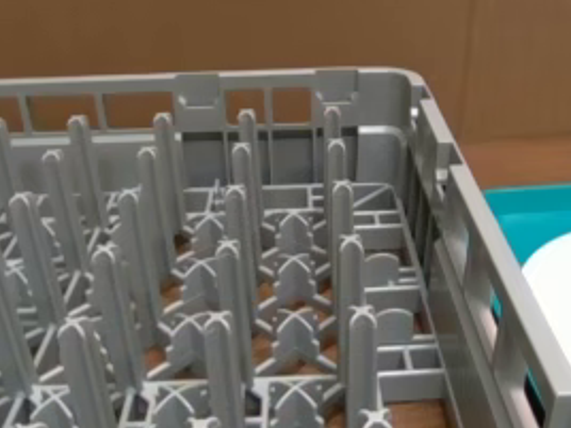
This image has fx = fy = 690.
In three-dimensional space, how far apart are the point at (312, 209) and the point at (286, 324)?
(A) 13.7 centimeters
(B) 22.5 centimeters
(A)
So how far away from us is the point at (235, 414) in this picture?
(A) 29.0 centimeters
(B) 47.7 centimeters
(C) 17.7 centimeters
(A)
Give me the depth of the point at (286, 324).
(A) 34.1 centimeters
(B) 18.2 centimeters
(A)
Is it more than 63 centimeters from the camera to the point at (312, 209)?
(A) Yes
(B) No
(B)
The point at (58, 320) or the point at (169, 184), farther from camera?
(A) the point at (169, 184)
(B) the point at (58, 320)
(A)
Quick check: how far is the point at (299, 175) from the point at (235, 414)?
(A) 12.4 centimeters
(B) 24.0 centimeters
(C) 6.4 centimeters
(D) 3.3 centimeters
(B)
Is the camera more than 30 centimeters away from the point at (299, 175)?
(A) Yes
(B) No
(A)
